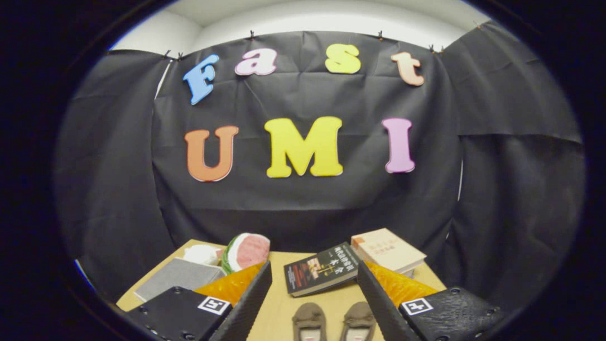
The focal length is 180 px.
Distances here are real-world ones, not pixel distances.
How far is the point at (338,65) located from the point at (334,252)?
about 102.5 cm

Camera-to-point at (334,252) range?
about 56.2 cm

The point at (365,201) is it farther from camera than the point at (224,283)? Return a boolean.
true

